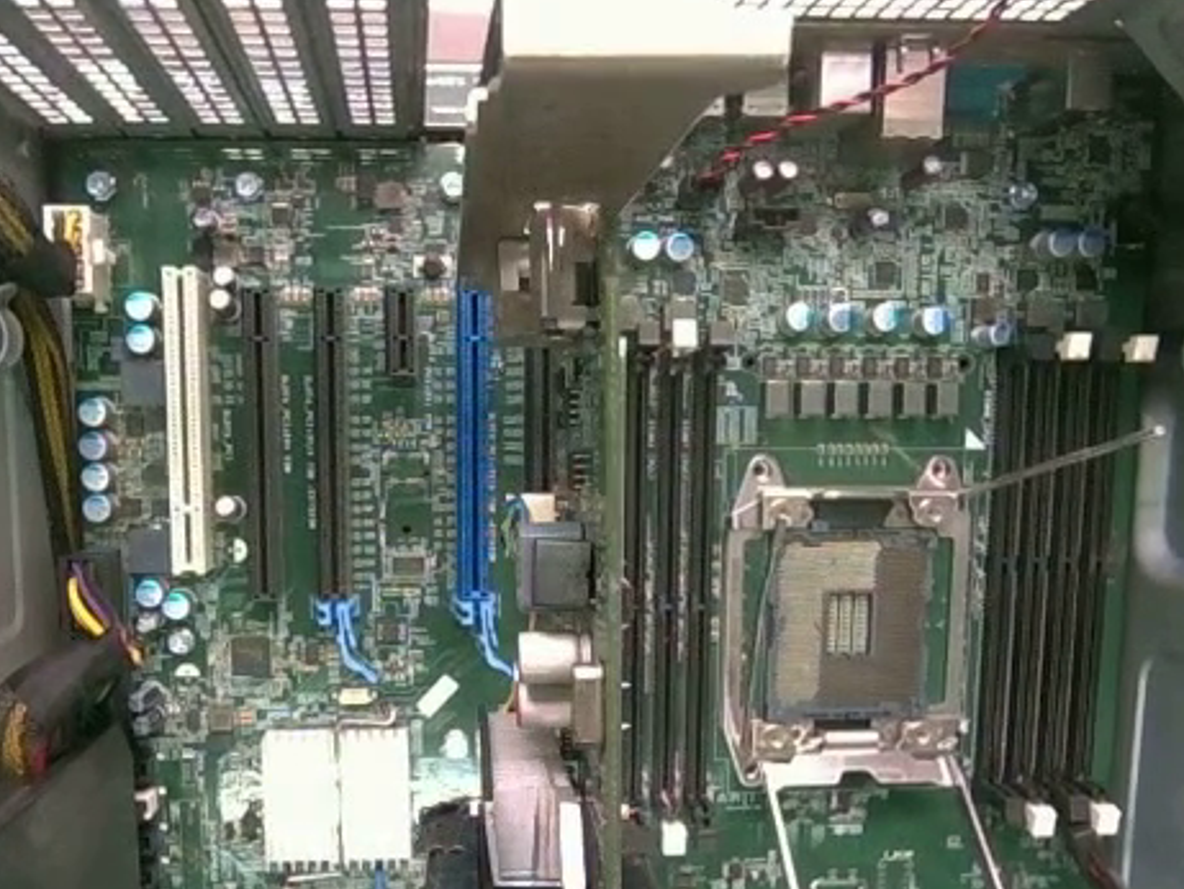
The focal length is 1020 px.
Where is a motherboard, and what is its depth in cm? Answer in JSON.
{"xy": [365, 510], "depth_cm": 29.9}
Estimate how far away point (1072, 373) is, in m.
0.301
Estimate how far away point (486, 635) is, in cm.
29.6
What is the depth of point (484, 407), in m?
0.293
